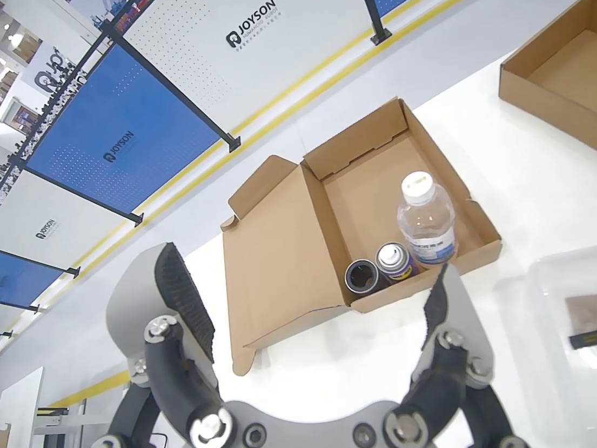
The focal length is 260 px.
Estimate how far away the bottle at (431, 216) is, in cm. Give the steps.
Actual size ≈ 6.0 cm
Opposite edges: (399, 227), (453, 209)
Size in the image = √((453 − 399)² + (227 − 209)²) = 57 px
Depth = focal length × actual size ÷ size in the image = 260 × 6.0 ÷ 57 = 27.4 cm
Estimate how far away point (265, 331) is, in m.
0.461
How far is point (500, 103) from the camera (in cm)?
42.9
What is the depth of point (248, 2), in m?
1.589
